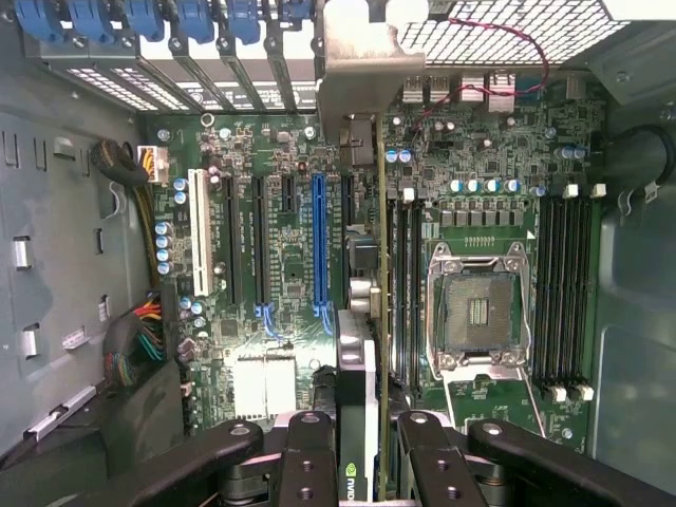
### Where along the depth axis is the motherboard at column 275, row 284, counting from the camera?
11.7 inches.

### Could you work out the distance between the surface at column 426, row 394 and the processor socket at column 475, row 306?
3.0 inches.

### I'm checking: the processor socket at column 475, row 306 further than 30 inches from the camera?
No.

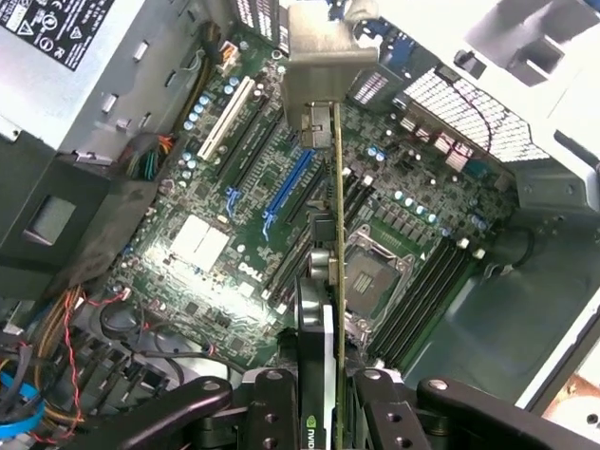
### Where along the depth axis is the surface at column 549, row 178, counting from the camera?
11.1 inches.

### Could you work out the distance between the surface at column 549, row 178 and the surface at column 79, row 247?
13.6 inches.

### I'm checking: the surface at column 79, row 247 further than 20 inches from the camera?
No.

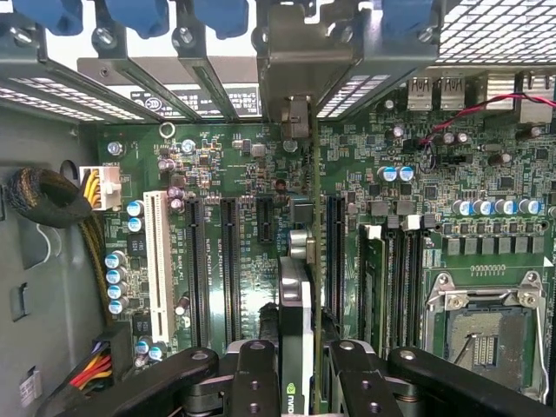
### Where along the depth axis is the gpu at column 295, row 321, counting from the camera?
4.9 inches.

### Could you work out the distance between the gpu at column 295, row 321 and the motherboard at column 409, row 201?
4.4 inches.

### I'm checking: the motherboard at column 409, row 201 further than 20 inches from the camera?
No.

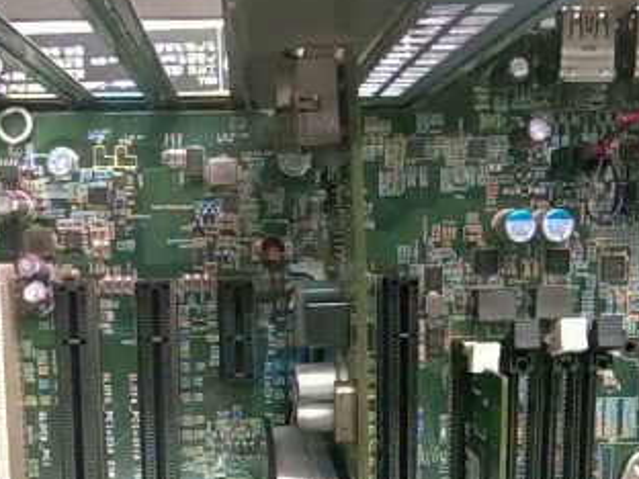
### Where along the depth axis is the green motherboard at column 168, row 295, counting from the camera?
8.0 inches.

### Could you work out the distance between the surface at column 99, row 111 and the green motherboard at column 168, row 295?
1.9 inches.

### I'm checking: the surface at column 99, row 111 further than 10 inches from the camera?
No.

